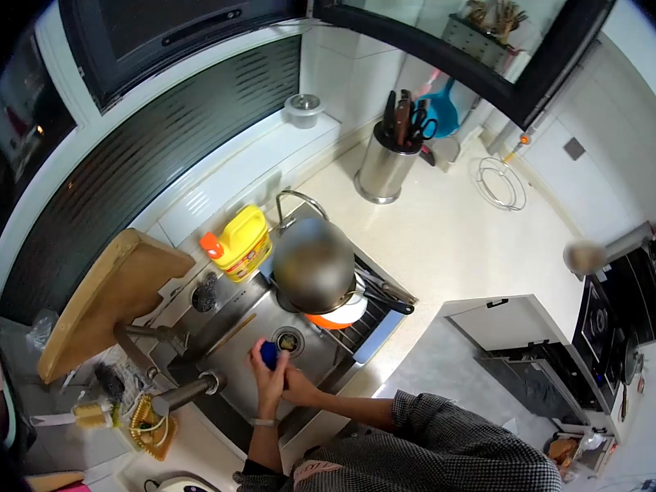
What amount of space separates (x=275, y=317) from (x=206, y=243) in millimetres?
460

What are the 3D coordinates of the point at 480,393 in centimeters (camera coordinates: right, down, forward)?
(105.2, 101.8, 128.7)

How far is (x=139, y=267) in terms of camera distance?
0.877 ft

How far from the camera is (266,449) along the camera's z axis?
33.5 centimetres

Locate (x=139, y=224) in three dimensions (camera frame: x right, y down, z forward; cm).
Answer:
(-48.1, -6.2, 50.8)

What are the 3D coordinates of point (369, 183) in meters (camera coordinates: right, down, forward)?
(0.130, -0.199, 0.771)

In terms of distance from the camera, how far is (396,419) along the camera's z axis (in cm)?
32.7

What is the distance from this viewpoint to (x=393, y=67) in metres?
0.67

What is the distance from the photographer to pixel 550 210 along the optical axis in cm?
82.5

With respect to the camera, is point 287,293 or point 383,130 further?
point 287,293

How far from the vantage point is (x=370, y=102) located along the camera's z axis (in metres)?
0.77

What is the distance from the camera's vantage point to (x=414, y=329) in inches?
25.08

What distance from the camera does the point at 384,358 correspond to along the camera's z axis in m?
0.60

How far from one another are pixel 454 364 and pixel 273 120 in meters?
1.62

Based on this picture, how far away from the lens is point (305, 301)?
0.62 metres

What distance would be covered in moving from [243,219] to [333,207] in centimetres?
34.8

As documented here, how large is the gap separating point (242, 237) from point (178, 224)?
1926 millimetres

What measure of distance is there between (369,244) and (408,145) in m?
0.32

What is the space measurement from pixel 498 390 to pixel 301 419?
5.278 ft
